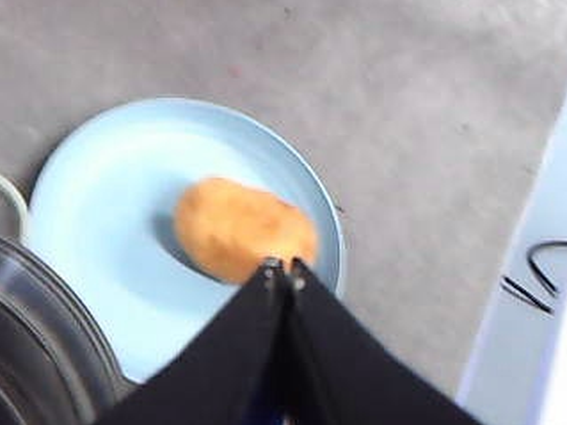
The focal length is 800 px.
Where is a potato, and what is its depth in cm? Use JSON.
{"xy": [231, 226], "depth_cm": 46.2}
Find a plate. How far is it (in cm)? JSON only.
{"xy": [111, 187], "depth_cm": 50.8}
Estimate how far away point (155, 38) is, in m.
0.59
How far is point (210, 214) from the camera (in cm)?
46.6
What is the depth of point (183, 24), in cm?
61.2
